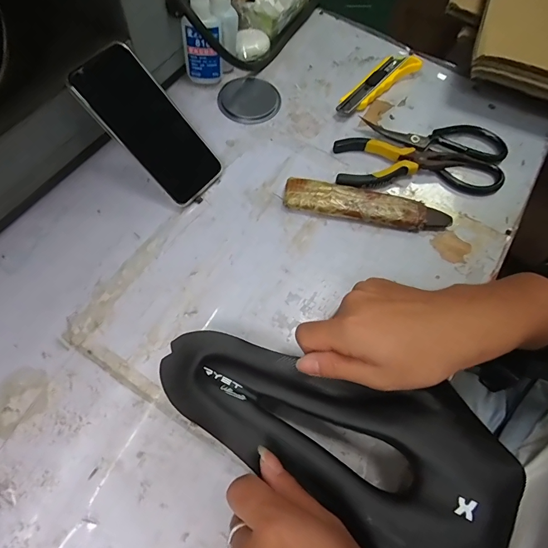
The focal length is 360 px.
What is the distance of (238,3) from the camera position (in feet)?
1.666

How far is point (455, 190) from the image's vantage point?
44.3 centimetres

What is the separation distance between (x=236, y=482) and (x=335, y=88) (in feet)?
1.608

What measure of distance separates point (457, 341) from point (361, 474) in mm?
143

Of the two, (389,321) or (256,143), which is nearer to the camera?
(389,321)

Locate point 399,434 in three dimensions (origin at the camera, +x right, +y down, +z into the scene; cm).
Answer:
(9.5, 12.2, 27.6)

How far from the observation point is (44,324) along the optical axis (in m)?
0.350

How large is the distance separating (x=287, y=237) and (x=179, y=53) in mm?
285

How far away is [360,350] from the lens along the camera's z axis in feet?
0.864

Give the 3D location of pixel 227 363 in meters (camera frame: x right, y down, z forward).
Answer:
(-0.039, 0.075, 0.305)

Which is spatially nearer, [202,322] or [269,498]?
[269,498]

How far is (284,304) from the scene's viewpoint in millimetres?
371

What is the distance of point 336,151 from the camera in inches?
17.85

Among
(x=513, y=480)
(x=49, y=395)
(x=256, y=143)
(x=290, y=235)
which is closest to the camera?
(x=513, y=480)

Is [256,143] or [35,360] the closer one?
[35,360]

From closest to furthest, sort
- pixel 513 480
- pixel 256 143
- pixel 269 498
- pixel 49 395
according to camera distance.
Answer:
pixel 269 498
pixel 513 480
pixel 49 395
pixel 256 143

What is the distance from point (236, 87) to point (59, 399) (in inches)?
16.98

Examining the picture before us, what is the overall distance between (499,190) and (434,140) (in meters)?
0.100

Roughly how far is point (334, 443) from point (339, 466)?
49mm

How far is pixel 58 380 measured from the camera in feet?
1.084

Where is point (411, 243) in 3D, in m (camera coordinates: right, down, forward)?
(0.155, -0.034, 0.408)

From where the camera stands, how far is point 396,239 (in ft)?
1.341

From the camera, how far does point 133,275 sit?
1.240 ft
